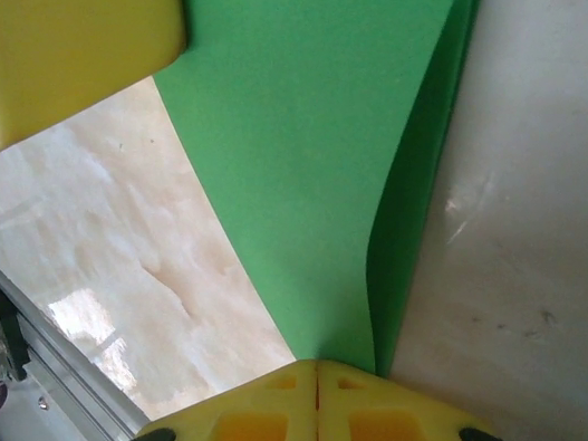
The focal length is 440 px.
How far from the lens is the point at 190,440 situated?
0.205 feet

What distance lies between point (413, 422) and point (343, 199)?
0.123ft

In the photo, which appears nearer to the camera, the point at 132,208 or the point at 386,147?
the point at 386,147

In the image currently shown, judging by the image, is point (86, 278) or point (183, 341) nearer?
point (183, 341)

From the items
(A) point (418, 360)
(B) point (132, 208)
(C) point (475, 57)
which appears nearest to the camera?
(C) point (475, 57)

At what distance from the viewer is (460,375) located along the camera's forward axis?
0.073 meters

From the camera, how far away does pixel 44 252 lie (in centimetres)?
20.4

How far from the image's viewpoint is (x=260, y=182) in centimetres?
8.7

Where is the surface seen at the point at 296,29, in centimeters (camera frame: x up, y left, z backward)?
(3.0, 0.0, -6.9)

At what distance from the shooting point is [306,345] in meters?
0.095

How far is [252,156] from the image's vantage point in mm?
86

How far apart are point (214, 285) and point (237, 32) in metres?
0.063

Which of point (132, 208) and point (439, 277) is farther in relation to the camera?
point (132, 208)

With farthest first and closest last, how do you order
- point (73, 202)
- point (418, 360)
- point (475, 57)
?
point (73, 202) > point (418, 360) > point (475, 57)

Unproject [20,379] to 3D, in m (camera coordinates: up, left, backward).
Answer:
(-0.113, 0.194, -0.320)

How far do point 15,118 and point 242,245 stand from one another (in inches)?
1.93

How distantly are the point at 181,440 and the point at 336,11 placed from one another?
65mm

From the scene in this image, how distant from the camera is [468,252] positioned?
2.53 inches

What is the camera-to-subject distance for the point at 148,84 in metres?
0.104

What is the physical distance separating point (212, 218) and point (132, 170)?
0.111ft

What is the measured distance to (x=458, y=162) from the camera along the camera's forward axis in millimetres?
61

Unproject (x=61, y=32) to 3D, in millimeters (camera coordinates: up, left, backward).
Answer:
(29, 36, -70)

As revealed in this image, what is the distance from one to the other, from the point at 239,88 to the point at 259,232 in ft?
0.097
